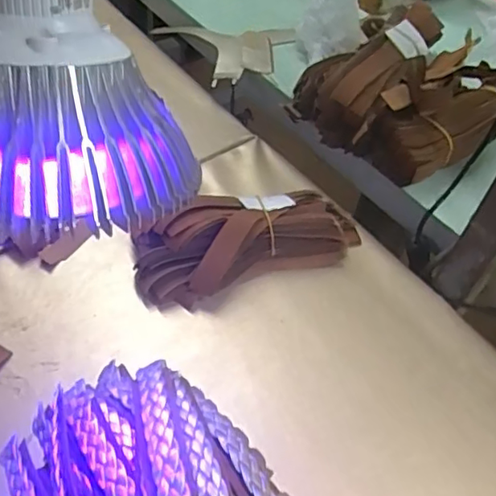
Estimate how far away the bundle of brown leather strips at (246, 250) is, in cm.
48.1
